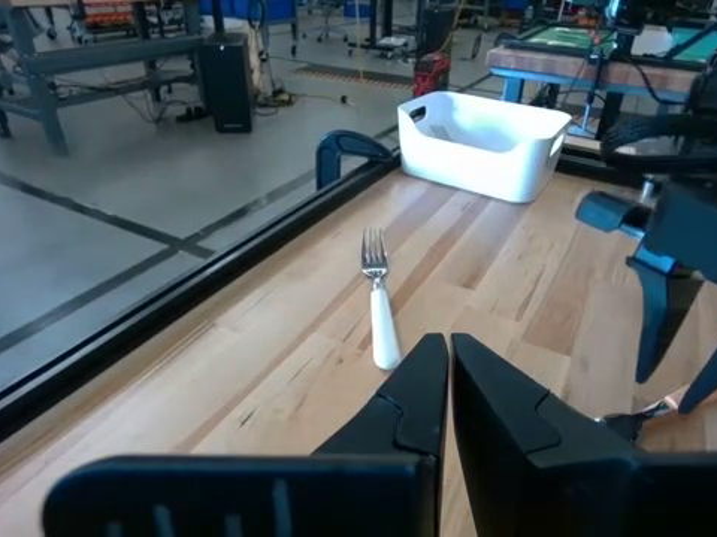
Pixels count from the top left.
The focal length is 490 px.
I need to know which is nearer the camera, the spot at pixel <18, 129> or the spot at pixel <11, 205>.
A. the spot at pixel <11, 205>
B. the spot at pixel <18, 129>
A. the spot at pixel <11, 205>
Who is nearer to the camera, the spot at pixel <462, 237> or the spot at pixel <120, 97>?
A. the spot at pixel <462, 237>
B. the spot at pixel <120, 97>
A. the spot at pixel <462, 237>
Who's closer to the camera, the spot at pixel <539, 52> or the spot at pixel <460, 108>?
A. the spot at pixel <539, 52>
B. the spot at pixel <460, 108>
B. the spot at pixel <460, 108>
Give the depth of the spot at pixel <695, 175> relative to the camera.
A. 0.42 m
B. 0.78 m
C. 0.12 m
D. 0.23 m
D. 0.23 m
